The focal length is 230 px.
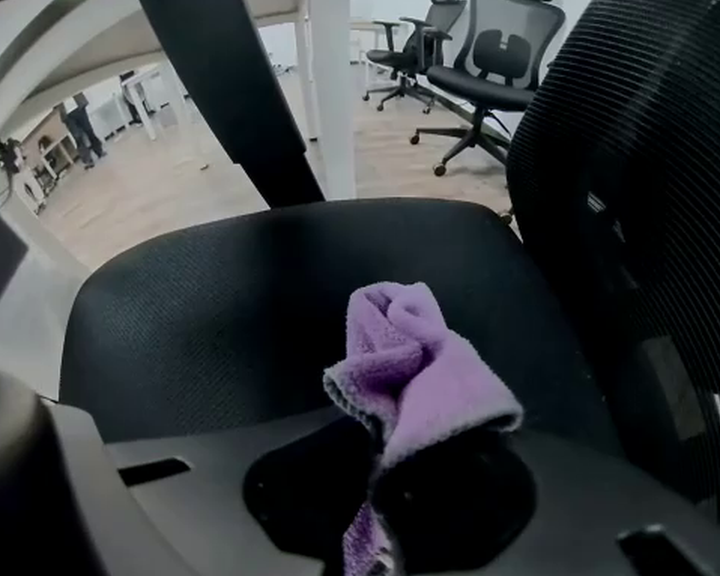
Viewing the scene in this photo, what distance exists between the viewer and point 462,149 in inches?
38.01

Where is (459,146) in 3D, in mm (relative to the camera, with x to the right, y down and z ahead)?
(467, -709, 951)

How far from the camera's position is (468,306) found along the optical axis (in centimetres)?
12.8

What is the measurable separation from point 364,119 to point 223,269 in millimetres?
1782

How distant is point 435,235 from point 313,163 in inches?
45.76

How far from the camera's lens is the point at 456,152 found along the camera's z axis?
0.956 meters

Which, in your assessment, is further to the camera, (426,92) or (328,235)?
(426,92)

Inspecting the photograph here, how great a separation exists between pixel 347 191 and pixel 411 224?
32.1cm

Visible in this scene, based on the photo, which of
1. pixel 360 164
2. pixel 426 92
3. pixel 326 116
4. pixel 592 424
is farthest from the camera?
pixel 426 92

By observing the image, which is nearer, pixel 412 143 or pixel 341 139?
pixel 341 139

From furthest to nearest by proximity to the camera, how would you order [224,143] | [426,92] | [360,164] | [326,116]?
[426,92], [360,164], [326,116], [224,143]

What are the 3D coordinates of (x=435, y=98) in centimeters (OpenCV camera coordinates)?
(64.2, -182.1, 172.4)

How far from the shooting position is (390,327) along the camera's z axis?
0.109m

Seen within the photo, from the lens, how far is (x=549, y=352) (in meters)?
0.116

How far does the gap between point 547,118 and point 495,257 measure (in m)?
0.104

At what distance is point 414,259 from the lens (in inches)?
5.60

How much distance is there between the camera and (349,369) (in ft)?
0.275

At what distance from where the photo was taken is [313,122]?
1.198 m

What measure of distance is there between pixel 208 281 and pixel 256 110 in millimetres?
115

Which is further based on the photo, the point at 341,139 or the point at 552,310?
the point at 341,139

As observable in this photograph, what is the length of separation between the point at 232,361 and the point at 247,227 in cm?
9.0

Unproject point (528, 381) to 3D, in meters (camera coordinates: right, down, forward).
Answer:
(0.099, 0.057, 0.107)

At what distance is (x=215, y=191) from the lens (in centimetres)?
105.0
